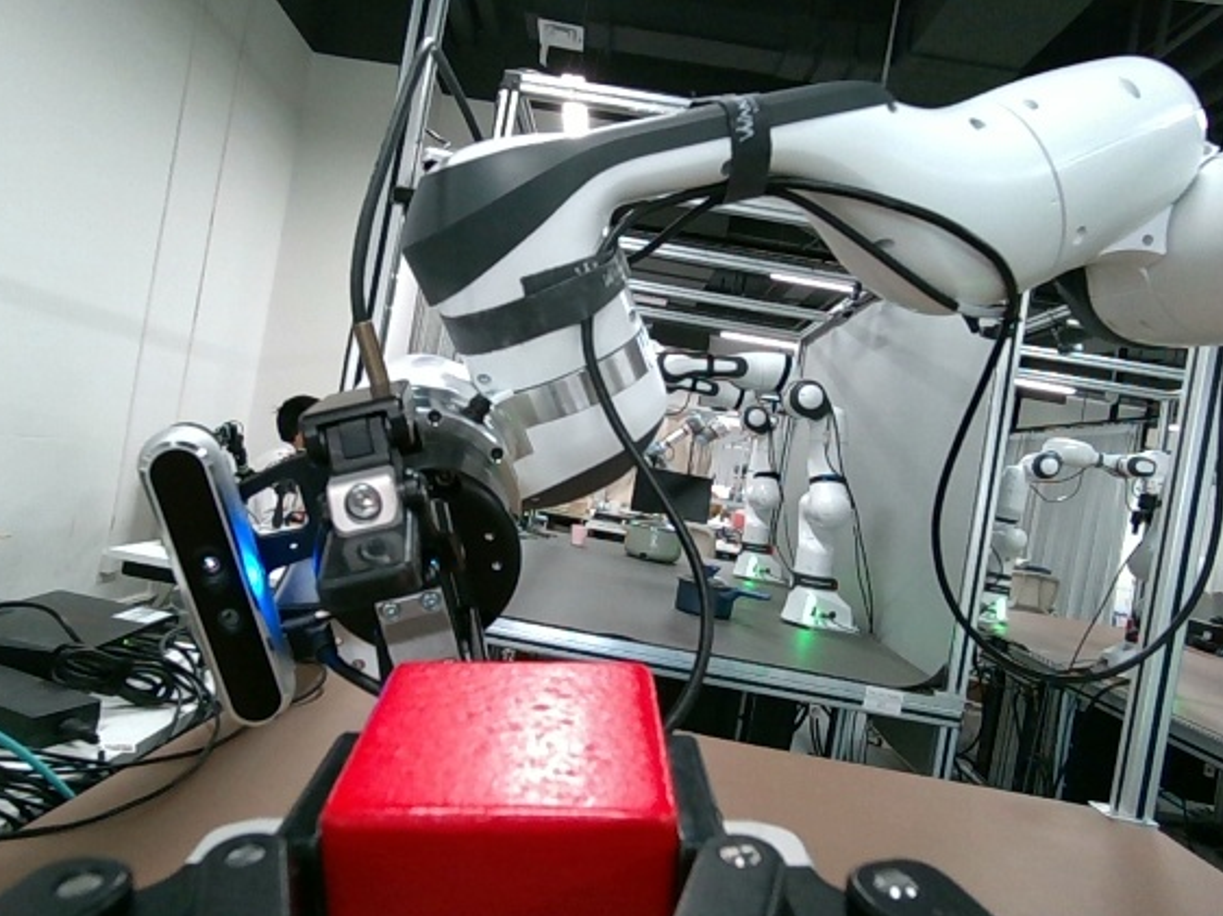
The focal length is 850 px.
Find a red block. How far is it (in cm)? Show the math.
Pixel: (501, 814)
Opposite edges: (323, 818), (675, 818)
Span in pixels = 675 - 323 = 352 px
Real span ~ 4.9 cm
Depth = focal length * real span / span in pixels = 850 * 4.9 / 352 = 11.8 cm
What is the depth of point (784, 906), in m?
0.108
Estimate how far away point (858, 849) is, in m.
0.892
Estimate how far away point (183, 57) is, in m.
3.264
